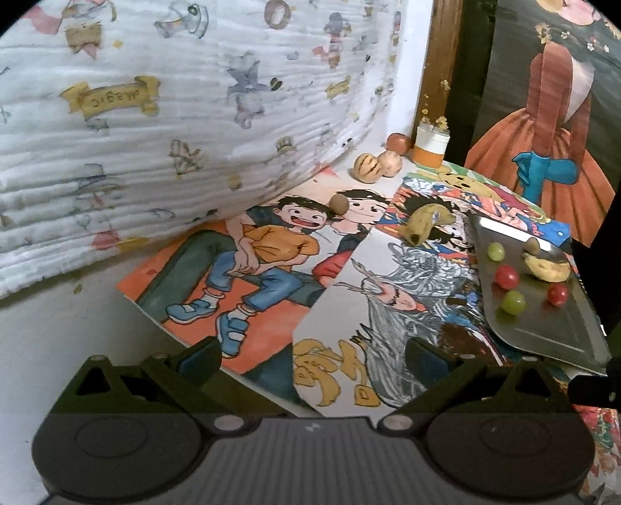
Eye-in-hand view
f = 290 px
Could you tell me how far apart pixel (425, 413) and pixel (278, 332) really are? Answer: About 15.4 cm.
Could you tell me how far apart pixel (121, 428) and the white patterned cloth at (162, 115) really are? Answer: They're about 19.7 cm apart.
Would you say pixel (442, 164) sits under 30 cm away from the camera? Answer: No
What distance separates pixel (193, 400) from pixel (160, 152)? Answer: It's about 18.4 cm.
